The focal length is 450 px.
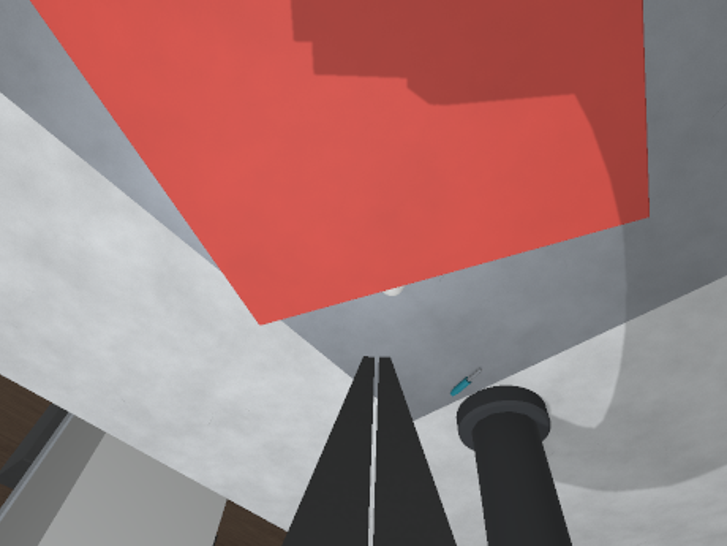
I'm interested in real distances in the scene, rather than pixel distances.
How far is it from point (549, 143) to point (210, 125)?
0.580 ft

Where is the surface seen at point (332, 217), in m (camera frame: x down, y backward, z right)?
(-0.033, -0.267, -0.018)

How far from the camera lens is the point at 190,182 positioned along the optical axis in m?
0.260

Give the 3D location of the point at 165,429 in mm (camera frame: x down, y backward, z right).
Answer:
(172, -500, -218)

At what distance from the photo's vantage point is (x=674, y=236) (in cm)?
32.3

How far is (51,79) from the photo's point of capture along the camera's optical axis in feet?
0.949

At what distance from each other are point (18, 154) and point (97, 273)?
0.101 m

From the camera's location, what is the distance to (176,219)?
342 mm

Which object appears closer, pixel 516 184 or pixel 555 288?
pixel 516 184

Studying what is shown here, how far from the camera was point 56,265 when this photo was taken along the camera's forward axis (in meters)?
0.375

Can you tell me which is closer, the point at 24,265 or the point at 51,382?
the point at 24,265

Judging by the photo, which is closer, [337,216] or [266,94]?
[266,94]

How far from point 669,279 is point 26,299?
534mm

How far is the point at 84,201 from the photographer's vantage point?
339mm

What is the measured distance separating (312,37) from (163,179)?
11.6cm

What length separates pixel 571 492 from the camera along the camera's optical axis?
530 mm

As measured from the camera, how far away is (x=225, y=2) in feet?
0.680
